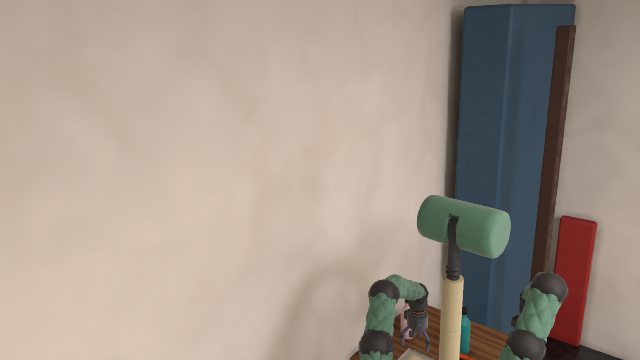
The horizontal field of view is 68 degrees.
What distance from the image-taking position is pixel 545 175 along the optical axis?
7.149 feet

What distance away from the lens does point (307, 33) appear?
161.5 cm

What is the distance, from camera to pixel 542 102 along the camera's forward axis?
2.69 meters

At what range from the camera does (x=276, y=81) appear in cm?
154.4

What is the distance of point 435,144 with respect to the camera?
2.48 m

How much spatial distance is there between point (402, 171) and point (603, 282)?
6.256ft

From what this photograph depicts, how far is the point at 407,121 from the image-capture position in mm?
2220

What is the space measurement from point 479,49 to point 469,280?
1232 mm

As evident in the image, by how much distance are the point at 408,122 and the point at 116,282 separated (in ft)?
4.81

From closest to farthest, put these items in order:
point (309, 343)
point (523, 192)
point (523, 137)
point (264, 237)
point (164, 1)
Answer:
point (164, 1), point (264, 237), point (309, 343), point (523, 137), point (523, 192)

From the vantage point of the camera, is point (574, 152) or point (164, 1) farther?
point (574, 152)

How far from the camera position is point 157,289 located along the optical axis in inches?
52.48

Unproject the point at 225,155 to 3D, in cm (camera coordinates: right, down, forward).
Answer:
(-28.3, -7.3, 143.6)

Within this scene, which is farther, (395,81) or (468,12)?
(468,12)

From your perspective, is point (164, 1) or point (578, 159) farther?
point (578, 159)

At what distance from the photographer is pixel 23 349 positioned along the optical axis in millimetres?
1087

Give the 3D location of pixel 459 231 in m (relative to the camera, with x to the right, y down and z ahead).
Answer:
(0.329, 0.121, 1.129)

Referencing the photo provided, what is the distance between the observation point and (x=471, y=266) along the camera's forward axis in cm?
261.0

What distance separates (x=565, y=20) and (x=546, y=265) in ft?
4.73

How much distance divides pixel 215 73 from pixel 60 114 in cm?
43.6

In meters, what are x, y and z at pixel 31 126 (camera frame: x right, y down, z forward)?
(-0.615, -0.114, 1.021)

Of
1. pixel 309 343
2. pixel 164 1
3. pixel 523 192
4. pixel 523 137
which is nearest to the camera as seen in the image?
pixel 164 1

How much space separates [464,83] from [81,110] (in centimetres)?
181.6
